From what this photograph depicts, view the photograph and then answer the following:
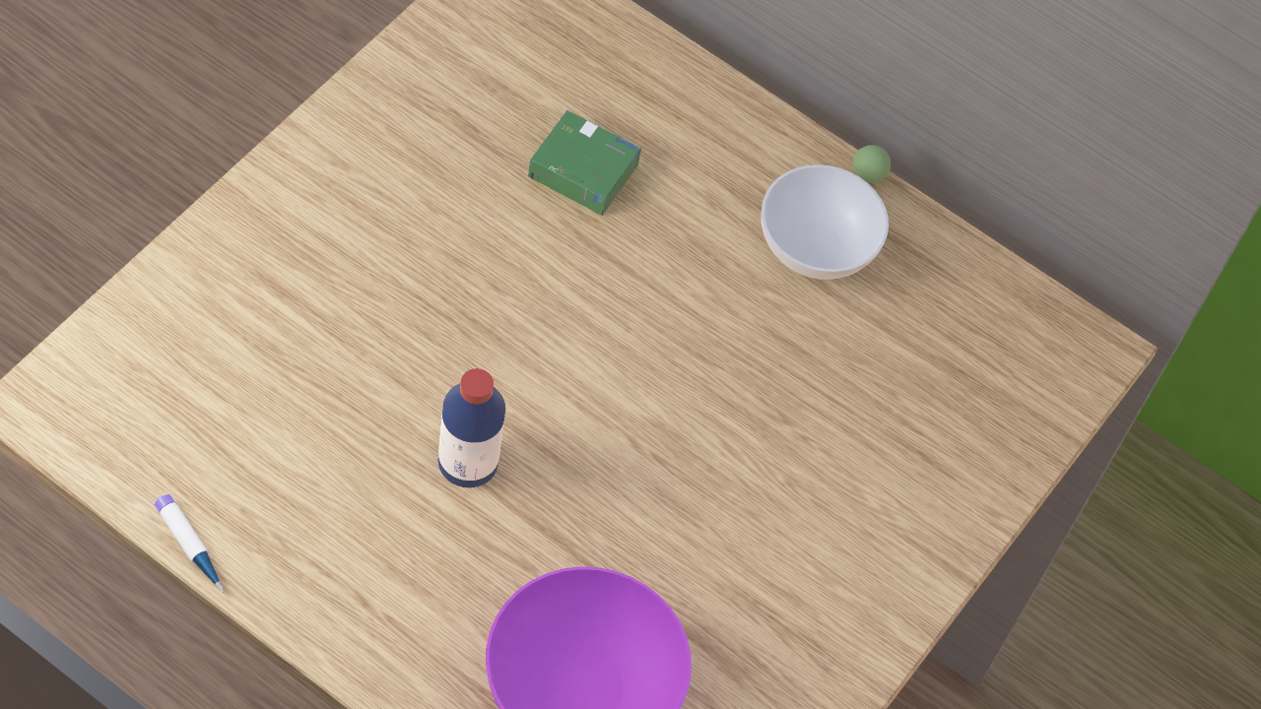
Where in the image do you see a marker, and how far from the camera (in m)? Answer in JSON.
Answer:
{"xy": [186, 537], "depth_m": 2.255}

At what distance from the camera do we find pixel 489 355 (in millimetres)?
2411

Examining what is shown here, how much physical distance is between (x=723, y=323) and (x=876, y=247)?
17.6cm

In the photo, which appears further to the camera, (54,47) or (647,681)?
(54,47)

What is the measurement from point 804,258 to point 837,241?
1.68 inches

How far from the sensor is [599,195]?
2487 millimetres

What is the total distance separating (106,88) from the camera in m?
3.684

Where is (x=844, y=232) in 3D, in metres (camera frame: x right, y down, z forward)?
(0.221, -0.126, 2.529)

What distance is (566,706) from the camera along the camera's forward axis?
87.60 inches

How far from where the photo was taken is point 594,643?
225.9 cm

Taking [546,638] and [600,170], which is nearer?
[546,638]

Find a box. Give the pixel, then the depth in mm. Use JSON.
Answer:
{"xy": [584, 162], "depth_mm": 2506}

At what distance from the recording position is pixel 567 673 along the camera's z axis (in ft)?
7.356

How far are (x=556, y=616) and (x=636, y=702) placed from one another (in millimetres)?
108

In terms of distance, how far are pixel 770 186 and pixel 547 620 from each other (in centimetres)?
52.8

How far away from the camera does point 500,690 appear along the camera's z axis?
7.206ft

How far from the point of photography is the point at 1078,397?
2.463 metres

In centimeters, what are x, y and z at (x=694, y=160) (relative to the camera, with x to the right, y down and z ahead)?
(6.6, -20.4, 256.2)

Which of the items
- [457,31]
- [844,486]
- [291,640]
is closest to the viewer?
[291,640]
